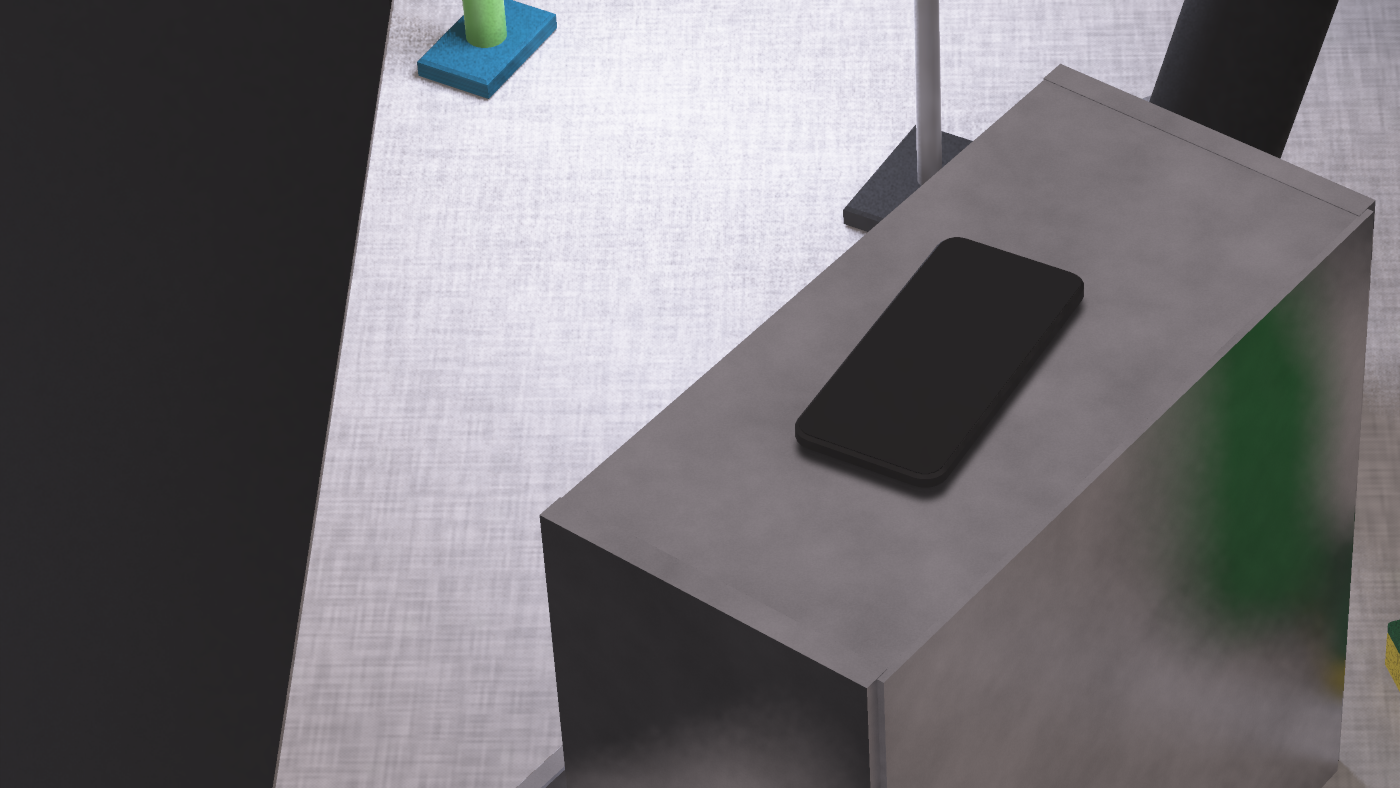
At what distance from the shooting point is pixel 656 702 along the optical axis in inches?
79.63

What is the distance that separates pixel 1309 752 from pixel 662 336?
517 millimetres

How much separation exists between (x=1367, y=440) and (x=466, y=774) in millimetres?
555

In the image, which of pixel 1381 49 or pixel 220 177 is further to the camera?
pixel 220 177

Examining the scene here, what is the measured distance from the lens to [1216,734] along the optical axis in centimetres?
222.7

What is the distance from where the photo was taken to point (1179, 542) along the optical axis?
209.8cm

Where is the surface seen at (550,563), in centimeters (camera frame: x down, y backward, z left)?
(7.5, -201.4, 6.6)

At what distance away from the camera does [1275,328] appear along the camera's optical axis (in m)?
2.088

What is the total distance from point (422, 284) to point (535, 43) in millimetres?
231

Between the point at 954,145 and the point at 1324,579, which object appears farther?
the point at 954,145

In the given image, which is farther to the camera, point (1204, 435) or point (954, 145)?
point (954, 145)

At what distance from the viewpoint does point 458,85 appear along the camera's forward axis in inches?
111.93

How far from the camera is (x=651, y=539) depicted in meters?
1.983

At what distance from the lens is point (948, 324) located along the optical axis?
2067mm

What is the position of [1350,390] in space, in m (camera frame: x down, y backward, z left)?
(-0.002, -2.188, -0.314)

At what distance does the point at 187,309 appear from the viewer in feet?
12.150

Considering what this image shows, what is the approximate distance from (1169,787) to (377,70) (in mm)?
1857

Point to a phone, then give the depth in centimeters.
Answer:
(939, 362), 204.8 centimeters
